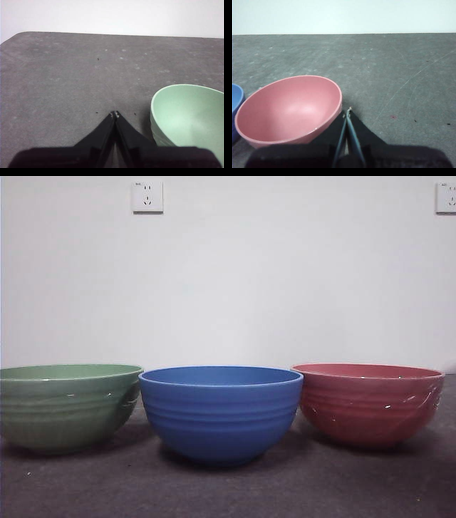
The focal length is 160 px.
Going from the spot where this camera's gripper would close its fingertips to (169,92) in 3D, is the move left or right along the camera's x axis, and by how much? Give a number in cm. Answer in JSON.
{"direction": "right", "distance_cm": 8.9}

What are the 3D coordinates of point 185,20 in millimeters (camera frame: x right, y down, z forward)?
(335, -301, 757)

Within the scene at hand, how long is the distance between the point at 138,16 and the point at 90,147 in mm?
765

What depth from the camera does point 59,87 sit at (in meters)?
0.366

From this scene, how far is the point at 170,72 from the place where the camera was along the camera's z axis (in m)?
0.469

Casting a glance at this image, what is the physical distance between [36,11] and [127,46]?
0.427 m

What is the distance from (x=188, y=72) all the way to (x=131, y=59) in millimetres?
175

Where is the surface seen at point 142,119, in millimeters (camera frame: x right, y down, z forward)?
(52, 66, 299)

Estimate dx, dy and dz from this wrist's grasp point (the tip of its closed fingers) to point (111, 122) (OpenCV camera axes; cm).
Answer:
(-0.2, -0.1, -2.5)

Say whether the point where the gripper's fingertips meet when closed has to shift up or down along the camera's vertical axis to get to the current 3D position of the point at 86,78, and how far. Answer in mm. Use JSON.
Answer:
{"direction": "up", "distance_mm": 41}

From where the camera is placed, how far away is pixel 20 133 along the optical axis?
0.839 ft

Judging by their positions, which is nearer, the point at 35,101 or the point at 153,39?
the point at 35,101

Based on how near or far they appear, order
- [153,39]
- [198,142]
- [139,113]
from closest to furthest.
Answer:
[198,142] < [139,113] < [153,39]

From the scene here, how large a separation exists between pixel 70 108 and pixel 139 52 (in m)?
0.366

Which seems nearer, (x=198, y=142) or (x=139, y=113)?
(x=198, y=142)

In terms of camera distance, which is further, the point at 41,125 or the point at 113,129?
the point at 41,125

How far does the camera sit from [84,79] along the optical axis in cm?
40.7

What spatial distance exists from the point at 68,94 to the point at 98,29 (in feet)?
1.634

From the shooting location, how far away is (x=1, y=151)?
0.745 ft

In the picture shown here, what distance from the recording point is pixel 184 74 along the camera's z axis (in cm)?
45.8

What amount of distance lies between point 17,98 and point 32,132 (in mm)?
106

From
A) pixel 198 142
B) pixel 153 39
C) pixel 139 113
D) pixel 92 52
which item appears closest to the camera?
pixel 198 142

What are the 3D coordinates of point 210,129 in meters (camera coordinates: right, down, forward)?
(0.155, 0.073, 0.258)

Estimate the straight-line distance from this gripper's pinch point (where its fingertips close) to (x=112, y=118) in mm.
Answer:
19

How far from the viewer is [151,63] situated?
0.510 metres

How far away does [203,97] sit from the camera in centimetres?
26.5

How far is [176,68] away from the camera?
489mm
